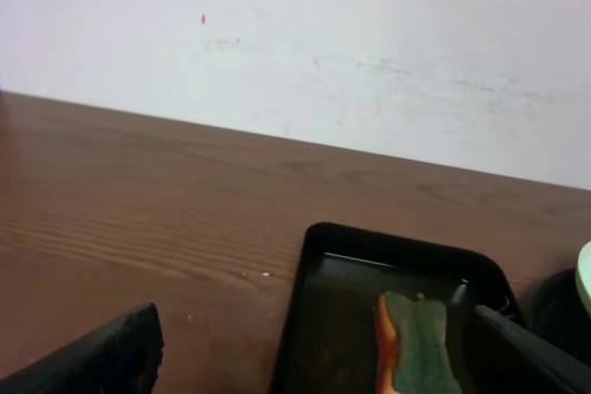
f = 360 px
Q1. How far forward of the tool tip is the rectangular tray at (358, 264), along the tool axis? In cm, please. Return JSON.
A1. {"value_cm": 22.3}

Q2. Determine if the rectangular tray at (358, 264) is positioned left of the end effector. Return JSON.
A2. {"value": false}

